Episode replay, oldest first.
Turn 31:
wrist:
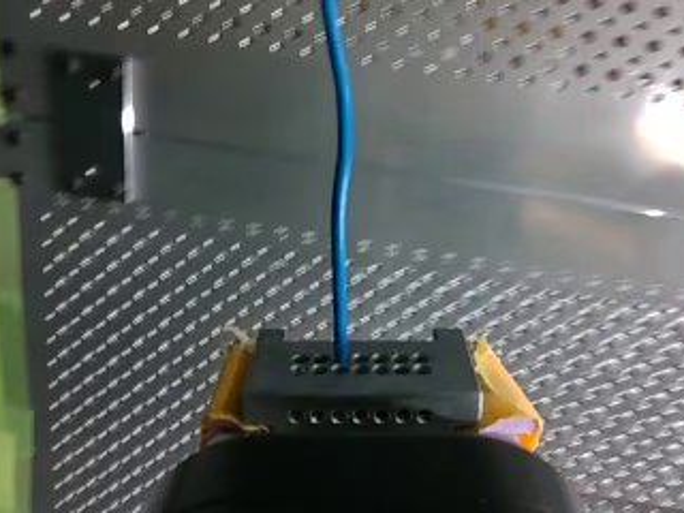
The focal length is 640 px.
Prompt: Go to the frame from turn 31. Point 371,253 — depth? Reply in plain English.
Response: Close to 455 mm.

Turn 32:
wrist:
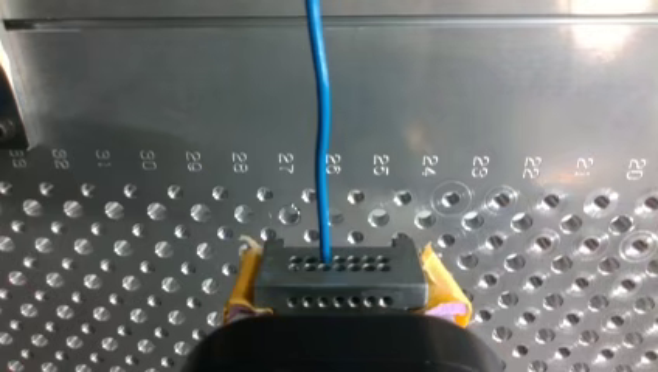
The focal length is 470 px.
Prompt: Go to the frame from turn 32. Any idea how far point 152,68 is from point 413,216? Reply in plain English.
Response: I'd say 122 mm.

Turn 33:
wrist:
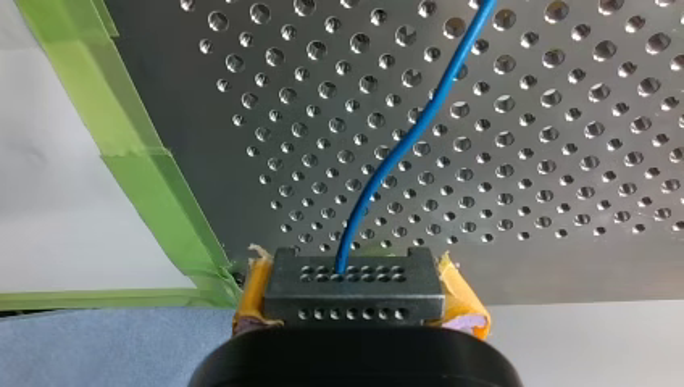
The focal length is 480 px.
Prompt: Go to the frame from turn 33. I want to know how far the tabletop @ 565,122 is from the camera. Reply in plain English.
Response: About 231 mm.

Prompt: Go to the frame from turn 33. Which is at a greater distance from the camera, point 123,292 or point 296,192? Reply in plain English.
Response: Point 123,292 is further away.

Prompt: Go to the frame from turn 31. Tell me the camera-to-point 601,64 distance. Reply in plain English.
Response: The depth is 401 mm.

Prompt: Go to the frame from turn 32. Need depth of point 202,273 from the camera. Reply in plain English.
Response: Point 202,273 sits about 225 mm away.

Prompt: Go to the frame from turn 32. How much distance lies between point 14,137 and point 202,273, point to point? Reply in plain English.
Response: roughly 98 mm

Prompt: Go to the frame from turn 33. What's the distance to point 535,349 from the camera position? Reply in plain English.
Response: I'd estimate 377 mm.

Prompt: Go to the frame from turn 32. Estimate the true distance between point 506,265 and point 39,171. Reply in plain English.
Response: Around 212 mm.

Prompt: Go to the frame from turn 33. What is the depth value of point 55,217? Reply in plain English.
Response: Maybe 330 mm.

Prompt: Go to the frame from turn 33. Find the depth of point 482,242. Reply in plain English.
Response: 294 mm or so.

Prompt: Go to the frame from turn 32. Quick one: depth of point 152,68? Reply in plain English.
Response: 184 mm, roughly.

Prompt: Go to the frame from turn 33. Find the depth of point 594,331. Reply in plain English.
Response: 351 mm.

